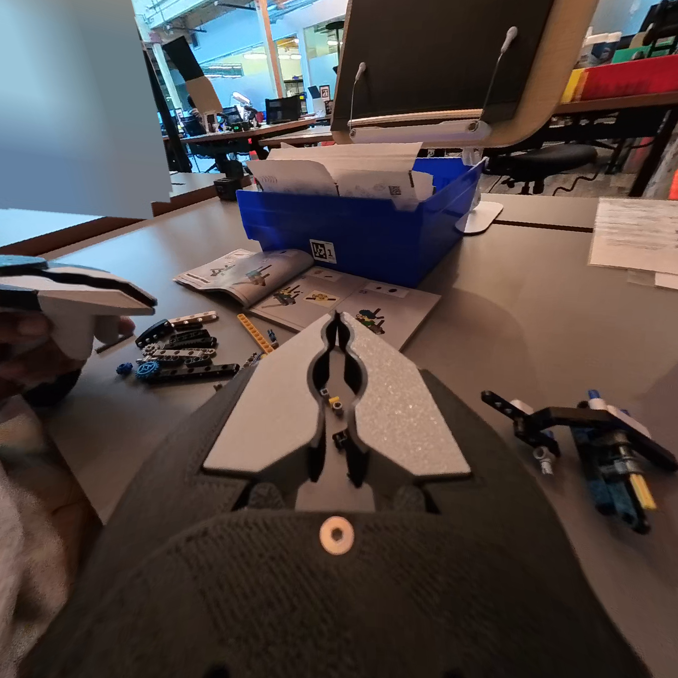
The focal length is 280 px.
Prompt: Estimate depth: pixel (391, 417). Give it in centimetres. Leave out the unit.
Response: 7.7

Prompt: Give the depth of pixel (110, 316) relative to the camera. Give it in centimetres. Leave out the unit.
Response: 23.2

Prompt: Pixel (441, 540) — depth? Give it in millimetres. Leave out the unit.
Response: 49

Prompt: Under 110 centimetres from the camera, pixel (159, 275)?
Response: yep

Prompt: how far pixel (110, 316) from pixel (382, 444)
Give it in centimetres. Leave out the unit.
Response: 25.9

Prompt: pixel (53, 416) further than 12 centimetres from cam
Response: yep

